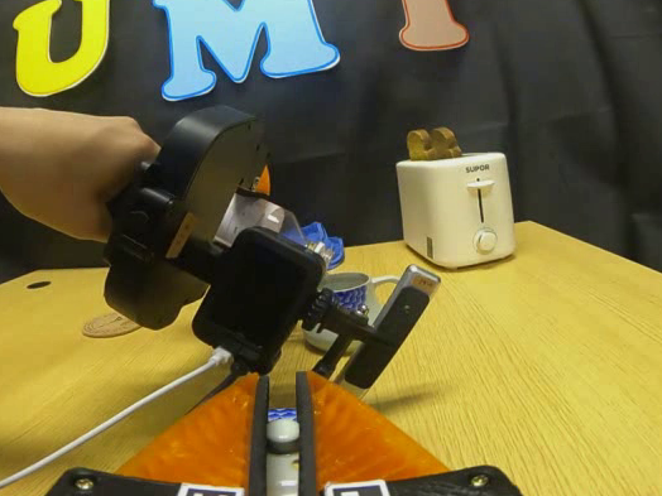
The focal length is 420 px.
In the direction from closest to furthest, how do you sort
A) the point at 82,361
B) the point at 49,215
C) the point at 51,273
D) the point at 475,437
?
the point at 49,215 < the point at 475,437 < the point at 82,361 < the point at 51,273

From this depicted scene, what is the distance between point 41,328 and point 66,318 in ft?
0.146

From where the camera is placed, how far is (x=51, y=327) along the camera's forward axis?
450mm

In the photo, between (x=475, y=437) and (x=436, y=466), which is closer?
(x=436, y=466)

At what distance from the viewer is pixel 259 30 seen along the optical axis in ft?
2.174

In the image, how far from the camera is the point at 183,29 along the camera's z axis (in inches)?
25.72

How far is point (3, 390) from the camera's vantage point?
27.8 centimetres

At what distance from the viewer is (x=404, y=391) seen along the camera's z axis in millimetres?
283

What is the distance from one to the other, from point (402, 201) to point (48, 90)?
0.772 meters

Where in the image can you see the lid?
[282,432]

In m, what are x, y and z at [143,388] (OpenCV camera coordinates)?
(-0.161, 0.148, 0.314)

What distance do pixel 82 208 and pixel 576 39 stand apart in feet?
3.103

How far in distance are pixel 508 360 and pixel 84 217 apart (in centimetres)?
31.8

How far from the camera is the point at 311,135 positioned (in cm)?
71.3

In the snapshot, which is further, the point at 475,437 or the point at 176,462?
the point at 475,437

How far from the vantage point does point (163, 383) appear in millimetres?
323

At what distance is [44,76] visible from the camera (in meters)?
0.633

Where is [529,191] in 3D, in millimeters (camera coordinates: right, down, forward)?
(407, -117, 743)
